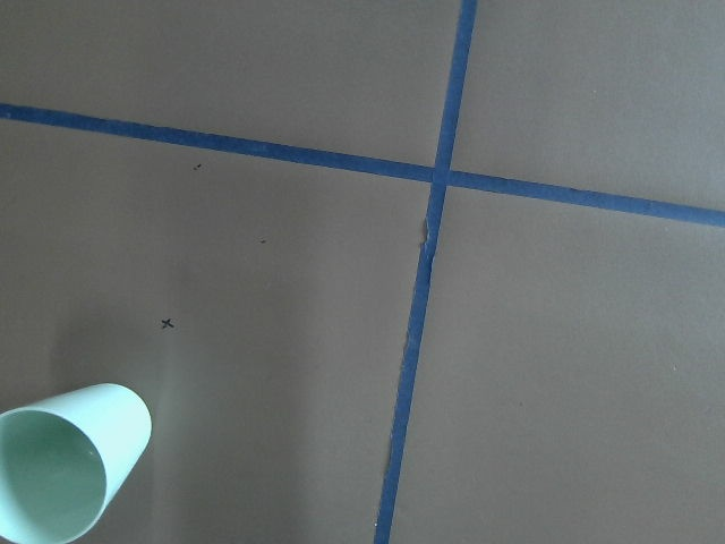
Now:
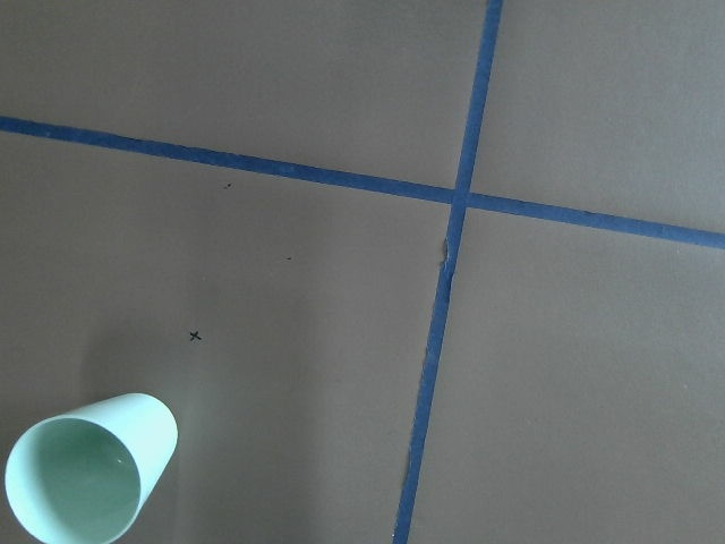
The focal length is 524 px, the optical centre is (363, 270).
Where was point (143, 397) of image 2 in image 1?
[114, 387]
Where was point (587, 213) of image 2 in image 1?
[572, 190]
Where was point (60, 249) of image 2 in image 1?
[25, 236]
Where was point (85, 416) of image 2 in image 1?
[48, 408]
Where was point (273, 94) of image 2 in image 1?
[243, 70]
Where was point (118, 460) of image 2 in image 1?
[90, 453]
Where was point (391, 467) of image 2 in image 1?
[372, 455]
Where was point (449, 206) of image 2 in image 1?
[428, 185]
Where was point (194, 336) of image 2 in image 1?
[166, 323]
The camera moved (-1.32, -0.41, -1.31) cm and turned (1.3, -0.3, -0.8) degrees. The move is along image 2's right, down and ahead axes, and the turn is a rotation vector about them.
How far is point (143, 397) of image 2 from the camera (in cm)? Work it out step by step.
Same point in image 1: (114, 387)
Lens distortion: small
Corrected for the turn = (114, 387) rotated by (-1.3, 0.3, 0.8) degrees = (114, 396)
Shift in x = 114 - 143 = -29 px
Pixels from centre = 114 - 363 = -249 px
Depth = (focal length · move right - pixels from centre · move ahead) / shift = (524 · (-1.32) - (-249) · (-1.31)) / (-29) = (-691.68 - 326.19) / (-29) = -1017.87 / (-29) = 35.1 cm
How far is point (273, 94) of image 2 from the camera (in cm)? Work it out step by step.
Same point in image 1: (243, 70)
Lens distortion: small
Corrected for the turn = (243, 70) rotated by (-1.3, 0.3, 0.8) degrees = (250, 82)
Shift in x = 250 - 273 = -23 px
Pixels from centre = 250 - 363 = -113 px
Depth = (focal length · move right - pixels from centre · move ahead) / shift = (524 · (-1.32) - (-113) · (-1.31)) / (-23) = (-691.68 - 148.03) / (-23) = -839.71 / (-23) = 36.5 cm
